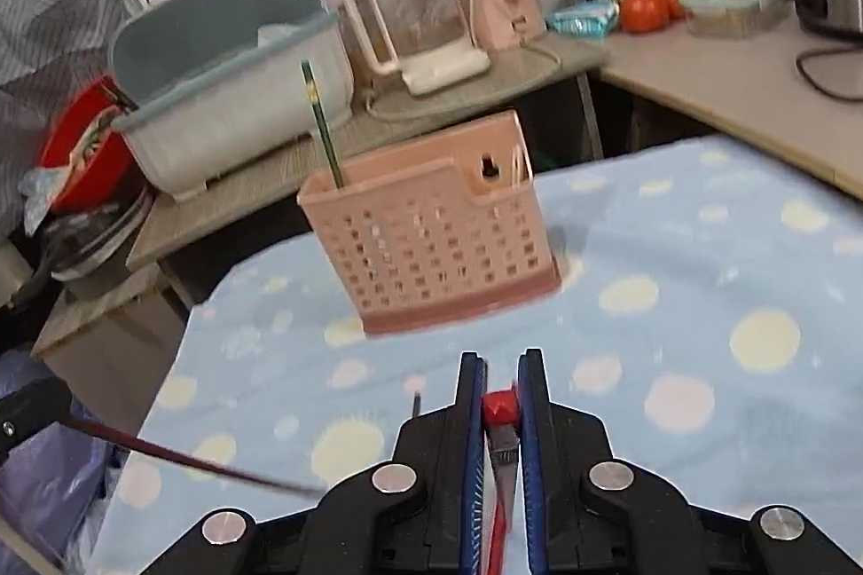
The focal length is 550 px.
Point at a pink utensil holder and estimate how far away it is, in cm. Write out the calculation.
Location: (433, 233)
Endpoints: (331, 262), (536, 200)
Span in pixels = √((536 − 331)² + (262 − 200)²) = 214 px
Physical span ≈ 18.1 cm
Depth = focal length × physical span / span in pixels = 550 × 18.1 / 214 = 46.5 cm
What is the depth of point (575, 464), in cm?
7.9
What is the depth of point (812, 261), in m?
0.403
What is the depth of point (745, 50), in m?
0.738
